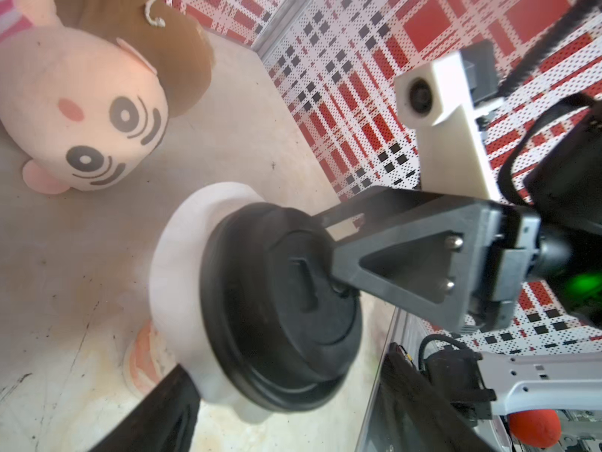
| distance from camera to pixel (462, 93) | 13.7 centimeters |
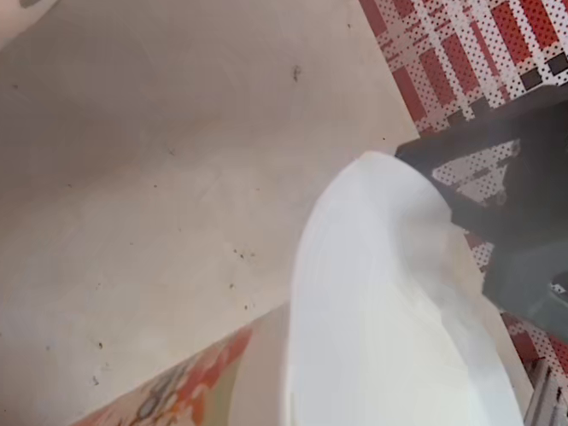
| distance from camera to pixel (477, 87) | 68.8 centimeters |
